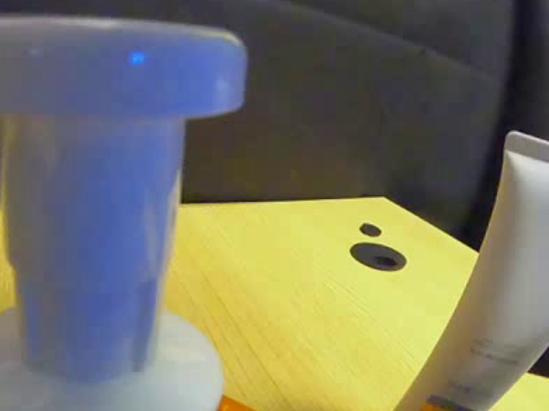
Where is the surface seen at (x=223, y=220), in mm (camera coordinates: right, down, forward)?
(-47, 16, 425)

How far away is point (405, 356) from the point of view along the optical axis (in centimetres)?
27.4

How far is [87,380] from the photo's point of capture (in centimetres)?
7.0

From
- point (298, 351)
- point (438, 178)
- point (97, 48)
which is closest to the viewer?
point (97, 48)

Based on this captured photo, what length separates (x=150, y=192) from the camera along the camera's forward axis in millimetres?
60

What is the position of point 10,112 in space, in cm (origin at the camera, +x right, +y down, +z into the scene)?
(-3.0, -1.2, 4.5)

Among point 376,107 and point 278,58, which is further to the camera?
point 376,107

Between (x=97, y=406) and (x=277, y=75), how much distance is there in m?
0.36

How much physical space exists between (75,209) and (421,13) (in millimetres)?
489

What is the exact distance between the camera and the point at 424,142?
0.54 meters

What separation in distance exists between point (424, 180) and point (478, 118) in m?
0.13

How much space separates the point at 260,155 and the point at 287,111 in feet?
0.18

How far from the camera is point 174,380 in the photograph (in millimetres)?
80

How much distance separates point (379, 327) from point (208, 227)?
0.609ft

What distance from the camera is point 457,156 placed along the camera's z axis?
59.2 cm

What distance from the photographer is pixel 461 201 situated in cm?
64.8

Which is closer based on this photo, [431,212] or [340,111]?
[340,111]

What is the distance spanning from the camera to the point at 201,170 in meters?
0.42

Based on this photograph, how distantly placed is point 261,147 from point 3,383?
14.96 inches

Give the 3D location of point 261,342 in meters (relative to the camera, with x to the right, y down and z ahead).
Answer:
(-0.003, 0.093, 0.265)

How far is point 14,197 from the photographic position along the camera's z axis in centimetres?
5.5

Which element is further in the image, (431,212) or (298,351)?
(431,212)

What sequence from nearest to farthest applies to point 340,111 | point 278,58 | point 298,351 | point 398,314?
point 298,351 < point 398,314 < point 278,58 < point 340,111
